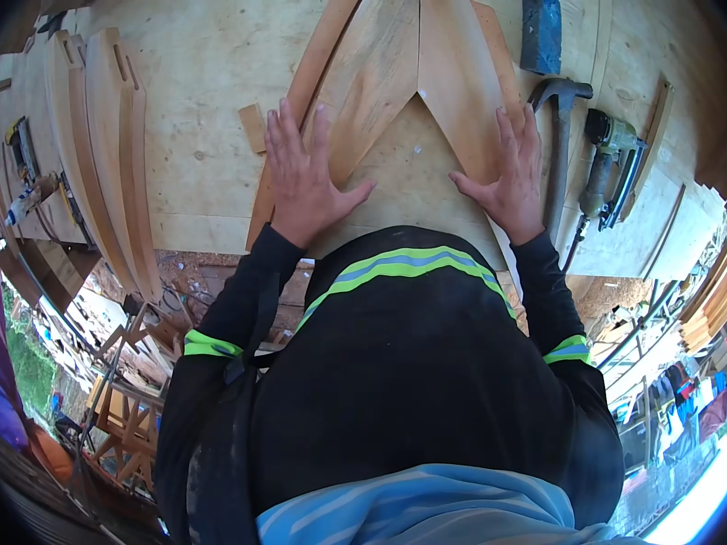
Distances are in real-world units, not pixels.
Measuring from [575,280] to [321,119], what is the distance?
2.26 m

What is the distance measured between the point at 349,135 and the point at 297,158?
75 mm

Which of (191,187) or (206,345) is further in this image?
(191,187)

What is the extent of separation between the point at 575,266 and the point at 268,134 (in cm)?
64.0

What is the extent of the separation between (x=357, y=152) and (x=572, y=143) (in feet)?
1.17

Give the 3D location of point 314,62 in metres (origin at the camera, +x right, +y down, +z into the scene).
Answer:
(-0.063, -0.262, 0.273)

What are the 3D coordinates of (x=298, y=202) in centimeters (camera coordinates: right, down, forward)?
(-8.0, -8.5, 32.9)

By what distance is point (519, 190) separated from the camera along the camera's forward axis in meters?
0.30

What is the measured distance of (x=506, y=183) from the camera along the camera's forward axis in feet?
0.99

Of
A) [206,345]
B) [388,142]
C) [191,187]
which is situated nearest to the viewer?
[206,345]

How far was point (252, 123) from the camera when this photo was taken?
0.34 m

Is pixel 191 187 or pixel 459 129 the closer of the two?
pixel 459 129

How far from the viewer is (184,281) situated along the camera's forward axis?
1726 millimetres

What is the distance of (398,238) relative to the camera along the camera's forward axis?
35.9 cm

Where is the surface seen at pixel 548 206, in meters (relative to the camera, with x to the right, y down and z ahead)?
(0.320, -0.111, 0.396)

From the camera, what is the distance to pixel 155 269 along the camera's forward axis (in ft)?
1.73

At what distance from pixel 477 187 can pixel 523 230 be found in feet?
0.27

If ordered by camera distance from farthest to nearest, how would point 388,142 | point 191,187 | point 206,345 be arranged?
1. point 191,187
2. point 388,142
3. point 206,345

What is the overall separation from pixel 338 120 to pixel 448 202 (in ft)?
0.71

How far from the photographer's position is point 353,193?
352 mm

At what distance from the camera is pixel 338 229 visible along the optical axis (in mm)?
480

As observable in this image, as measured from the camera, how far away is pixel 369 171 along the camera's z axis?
15.79 inches
